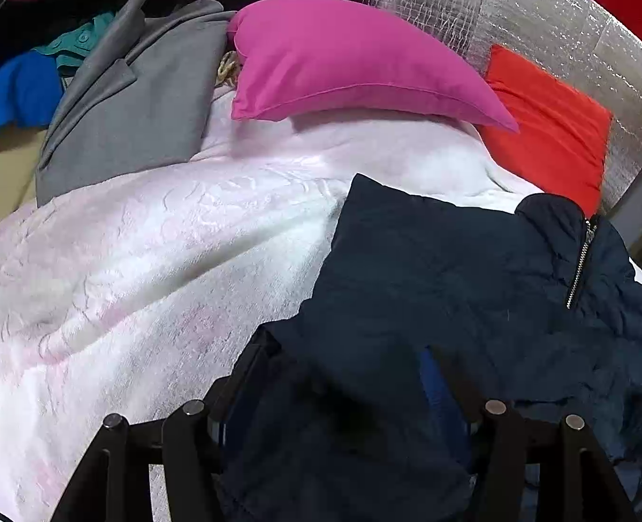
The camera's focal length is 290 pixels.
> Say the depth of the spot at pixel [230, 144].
37.2 centimetres.
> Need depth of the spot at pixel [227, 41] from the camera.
35.4 centimetres.
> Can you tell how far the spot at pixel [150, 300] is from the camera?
18.8 centimetres.
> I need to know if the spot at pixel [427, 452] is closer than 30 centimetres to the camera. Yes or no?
Yes.
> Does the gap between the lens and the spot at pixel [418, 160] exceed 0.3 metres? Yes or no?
Yes.
